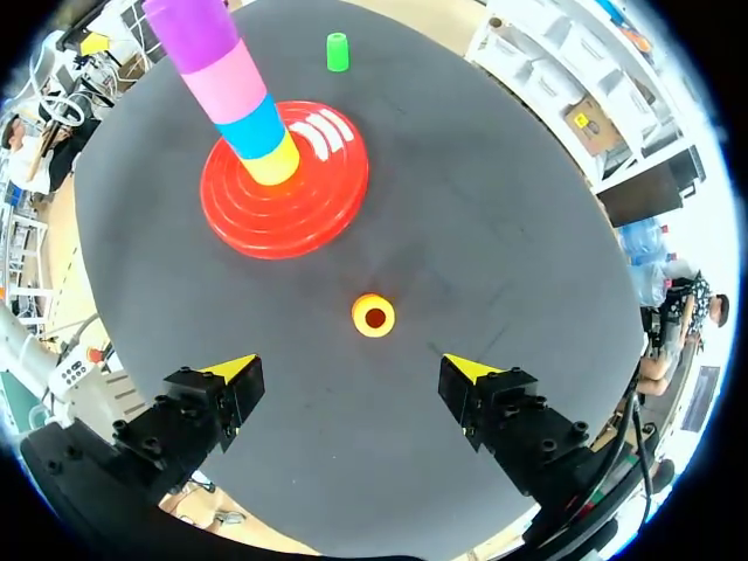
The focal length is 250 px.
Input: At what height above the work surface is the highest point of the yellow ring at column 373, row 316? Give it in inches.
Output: It reaches 2.2 inches.
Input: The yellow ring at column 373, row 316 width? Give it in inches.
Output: Looks like 1.1 inches.
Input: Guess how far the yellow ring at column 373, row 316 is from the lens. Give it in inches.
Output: It's 6.5 inches away.
